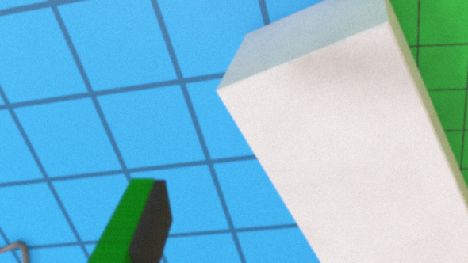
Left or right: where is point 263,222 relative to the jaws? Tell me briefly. left
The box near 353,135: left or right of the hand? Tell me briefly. That's right.
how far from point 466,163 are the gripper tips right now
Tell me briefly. My estimate: 159 mm.
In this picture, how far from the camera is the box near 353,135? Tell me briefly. Depth: 173 mm.
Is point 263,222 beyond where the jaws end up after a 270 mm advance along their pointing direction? no
